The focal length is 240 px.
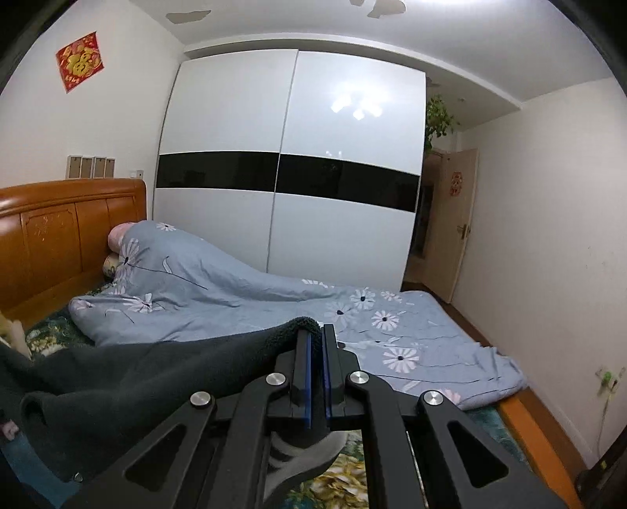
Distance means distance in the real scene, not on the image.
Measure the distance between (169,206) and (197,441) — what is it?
6.620 feet

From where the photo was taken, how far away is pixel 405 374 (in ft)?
2.258

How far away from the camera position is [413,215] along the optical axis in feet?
5.169

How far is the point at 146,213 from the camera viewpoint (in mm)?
1476

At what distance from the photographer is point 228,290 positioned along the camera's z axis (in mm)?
1077

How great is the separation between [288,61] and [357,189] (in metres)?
1.146

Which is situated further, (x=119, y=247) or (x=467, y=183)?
(x=467, y=183)

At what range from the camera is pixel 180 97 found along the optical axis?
138.6 centimetres

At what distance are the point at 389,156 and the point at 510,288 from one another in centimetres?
150.9

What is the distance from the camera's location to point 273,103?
1399mm

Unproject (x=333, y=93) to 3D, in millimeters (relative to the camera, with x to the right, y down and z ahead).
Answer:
(140, -1212, 1347)

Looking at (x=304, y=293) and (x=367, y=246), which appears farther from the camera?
(x=367, y=246)

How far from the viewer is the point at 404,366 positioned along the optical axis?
0.732m

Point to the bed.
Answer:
(352, 482)

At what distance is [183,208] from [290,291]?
1151 mm

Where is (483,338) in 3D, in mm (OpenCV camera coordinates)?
(1633, 664, 1825)

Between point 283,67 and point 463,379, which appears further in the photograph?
point 283,67

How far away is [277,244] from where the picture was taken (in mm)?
1664
